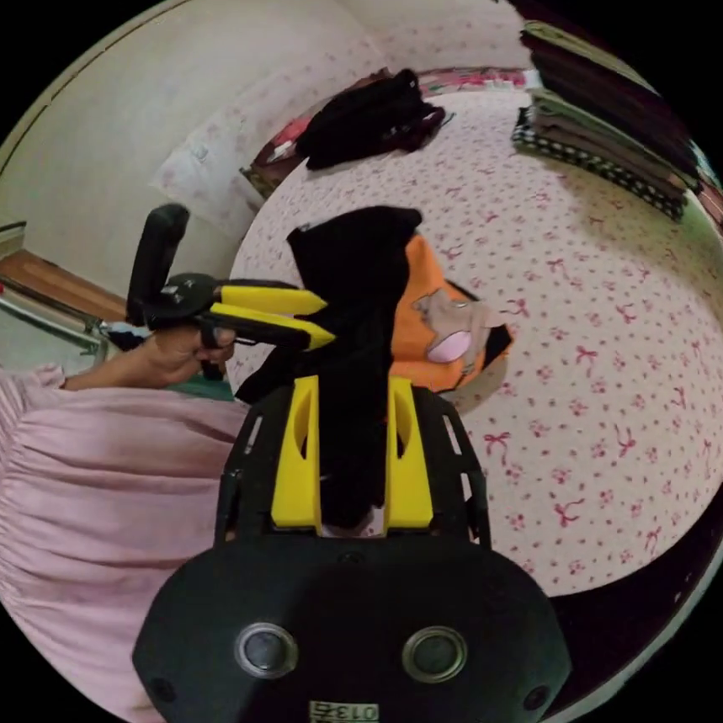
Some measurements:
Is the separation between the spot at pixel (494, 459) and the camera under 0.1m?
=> nope
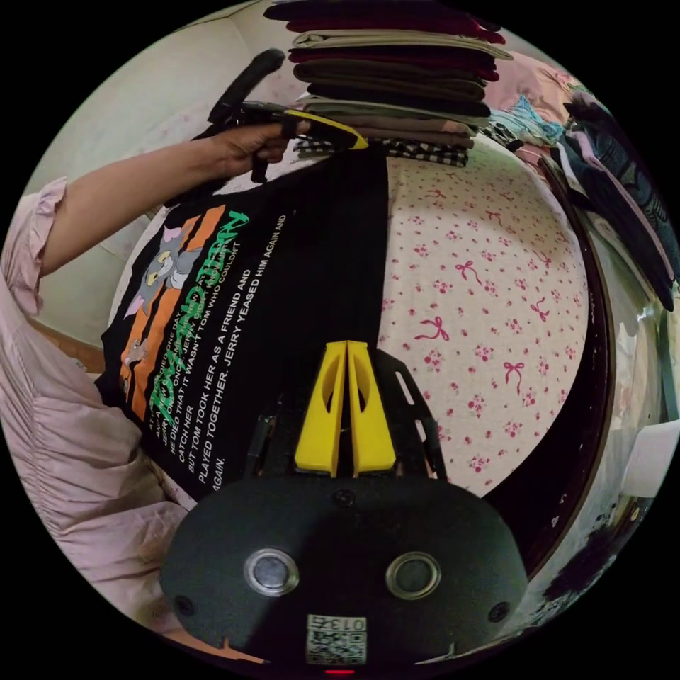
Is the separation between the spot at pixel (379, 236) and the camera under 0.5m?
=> yep
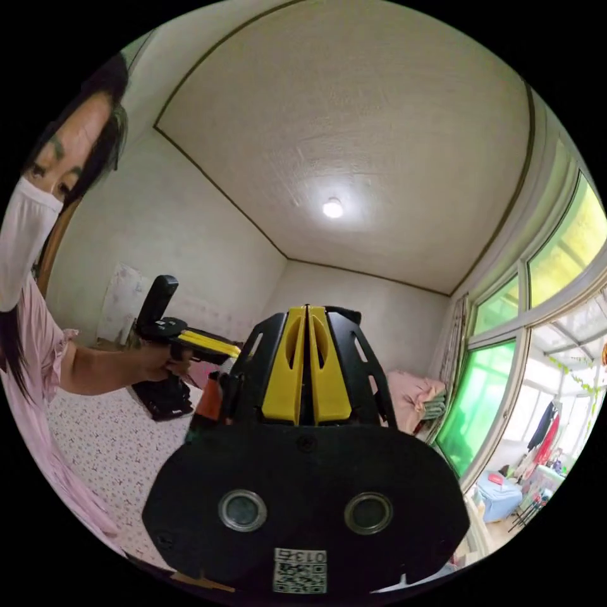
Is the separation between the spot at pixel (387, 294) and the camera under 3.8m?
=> yep
